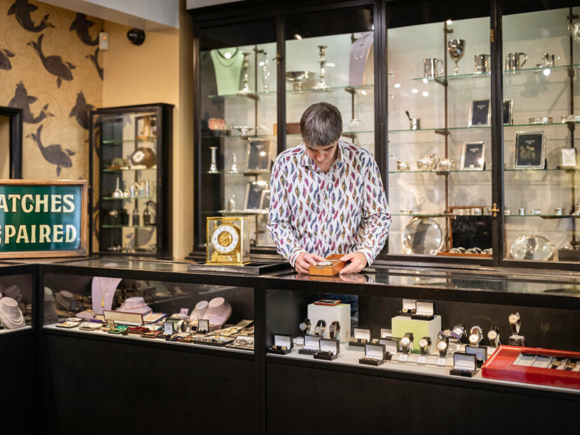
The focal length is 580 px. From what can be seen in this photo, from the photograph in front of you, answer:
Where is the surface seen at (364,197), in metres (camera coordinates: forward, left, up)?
(2.40, -0.30, 0.08)

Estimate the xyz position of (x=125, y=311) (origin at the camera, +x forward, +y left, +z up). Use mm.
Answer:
(2469, 698, -397)

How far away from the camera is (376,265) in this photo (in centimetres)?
387

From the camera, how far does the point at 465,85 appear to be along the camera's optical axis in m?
3.91

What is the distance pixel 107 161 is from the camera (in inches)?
184

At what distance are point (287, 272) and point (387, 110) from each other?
200 centimetres

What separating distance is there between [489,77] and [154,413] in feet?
9.51

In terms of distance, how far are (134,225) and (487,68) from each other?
2.85m

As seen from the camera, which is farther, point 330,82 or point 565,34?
point 330,82

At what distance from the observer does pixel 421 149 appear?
4.06 metres

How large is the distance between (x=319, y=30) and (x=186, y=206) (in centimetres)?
167

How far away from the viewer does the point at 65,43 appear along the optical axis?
4.65m

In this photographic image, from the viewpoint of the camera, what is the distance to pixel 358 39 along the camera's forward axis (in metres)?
4.06

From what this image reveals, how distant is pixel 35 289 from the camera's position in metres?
2.70

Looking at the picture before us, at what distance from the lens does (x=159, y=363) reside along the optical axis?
2228mm

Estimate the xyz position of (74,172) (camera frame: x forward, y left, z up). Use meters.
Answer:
(4.73, 1.76, 0.37)

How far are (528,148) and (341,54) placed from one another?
144cm

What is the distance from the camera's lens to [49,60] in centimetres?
453

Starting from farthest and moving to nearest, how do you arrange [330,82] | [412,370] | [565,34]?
[330,82], [565,34], [412,370]

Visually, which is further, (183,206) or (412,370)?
(183,206)

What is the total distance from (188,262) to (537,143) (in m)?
2.37

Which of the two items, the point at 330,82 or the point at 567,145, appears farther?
the point at 330,82

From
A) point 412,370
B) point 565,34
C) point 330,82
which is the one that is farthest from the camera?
point 330,82
